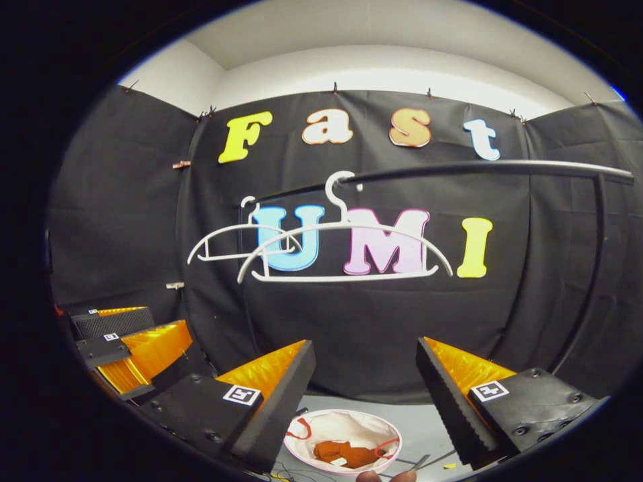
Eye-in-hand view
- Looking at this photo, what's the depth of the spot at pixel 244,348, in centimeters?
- The depth is 97.7 centimeters.
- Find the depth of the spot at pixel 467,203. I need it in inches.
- 30.9 inches or so.
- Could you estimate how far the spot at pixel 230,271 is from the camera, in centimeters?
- Maybe 98.4 centimeters.
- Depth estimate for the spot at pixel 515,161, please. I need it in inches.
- Roughly 5.8 inches.
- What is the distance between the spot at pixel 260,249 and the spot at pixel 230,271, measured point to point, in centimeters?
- The distance is about 74.1 centimeters.
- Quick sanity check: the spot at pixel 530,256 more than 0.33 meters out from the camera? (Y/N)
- Y
